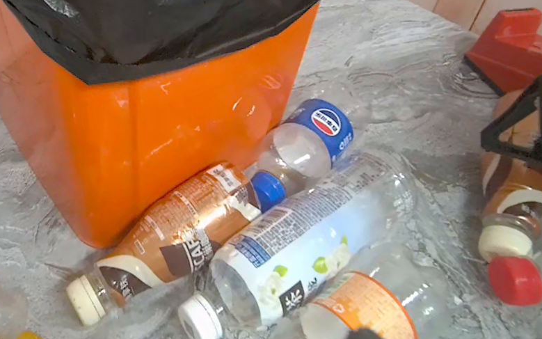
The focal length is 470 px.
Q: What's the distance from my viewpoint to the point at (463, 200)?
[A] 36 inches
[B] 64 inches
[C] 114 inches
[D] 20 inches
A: D
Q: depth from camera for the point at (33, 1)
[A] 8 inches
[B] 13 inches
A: A
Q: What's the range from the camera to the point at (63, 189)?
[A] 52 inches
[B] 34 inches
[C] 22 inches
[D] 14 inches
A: D
